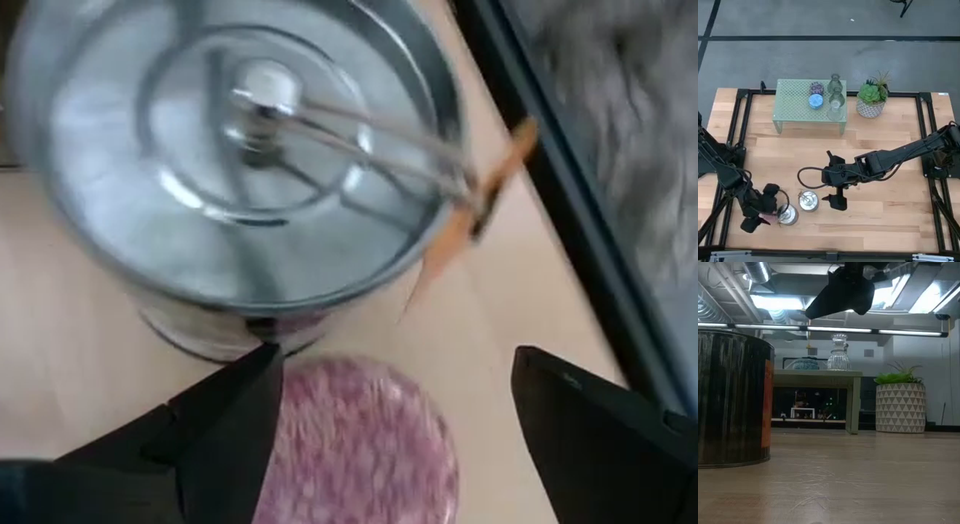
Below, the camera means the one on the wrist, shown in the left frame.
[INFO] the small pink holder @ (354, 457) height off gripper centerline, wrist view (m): down: 0.031
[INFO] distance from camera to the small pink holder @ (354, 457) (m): 0.128
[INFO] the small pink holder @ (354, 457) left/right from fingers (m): left: 0.009
